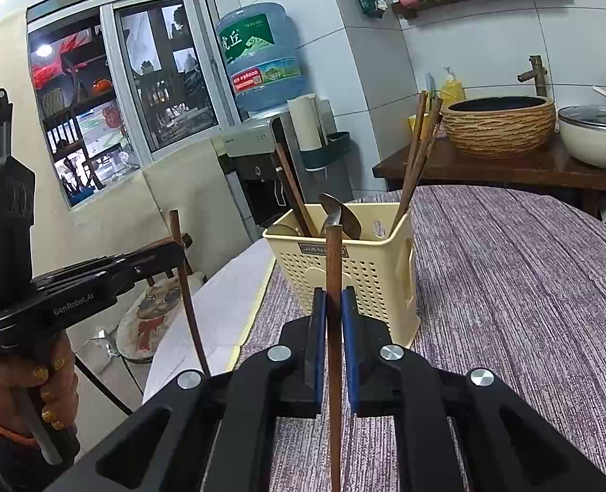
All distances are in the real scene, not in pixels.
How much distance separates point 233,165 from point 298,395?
44.16 inches

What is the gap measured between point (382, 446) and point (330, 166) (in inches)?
36.67

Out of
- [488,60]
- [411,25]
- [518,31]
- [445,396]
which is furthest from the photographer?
[411,25]

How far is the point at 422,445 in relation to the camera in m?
0.048

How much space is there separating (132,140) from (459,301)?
3.508 ft

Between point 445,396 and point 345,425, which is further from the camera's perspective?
point 345,425

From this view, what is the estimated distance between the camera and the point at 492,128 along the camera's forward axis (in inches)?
23.32

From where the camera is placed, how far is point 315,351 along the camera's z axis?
0.084 metres

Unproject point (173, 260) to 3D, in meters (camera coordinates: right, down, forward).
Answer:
(-0.093, 0.012, 0.196)

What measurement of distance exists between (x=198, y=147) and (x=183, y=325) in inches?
30.57

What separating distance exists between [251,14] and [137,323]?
100.4cm

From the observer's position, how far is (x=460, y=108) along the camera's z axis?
2.674 feet

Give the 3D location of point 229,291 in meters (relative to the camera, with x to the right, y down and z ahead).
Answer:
(-0.135, 0.084, 0.522)

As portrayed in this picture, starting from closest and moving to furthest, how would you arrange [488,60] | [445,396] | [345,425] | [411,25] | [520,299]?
1. [445,396]
2. [345,425]
3. [520,299]
4. [488,60]
5. [411,25]

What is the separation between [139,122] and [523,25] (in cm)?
144.0

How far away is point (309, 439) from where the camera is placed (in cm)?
24.3

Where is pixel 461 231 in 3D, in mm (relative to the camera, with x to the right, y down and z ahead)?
(270, -21, 449)

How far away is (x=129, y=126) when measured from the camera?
84.7 cm

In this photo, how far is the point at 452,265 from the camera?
385mm

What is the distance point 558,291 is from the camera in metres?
0.260

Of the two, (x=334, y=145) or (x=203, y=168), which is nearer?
(x=334, y=145)

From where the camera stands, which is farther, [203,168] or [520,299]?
[203,168]

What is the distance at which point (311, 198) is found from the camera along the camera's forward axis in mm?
993
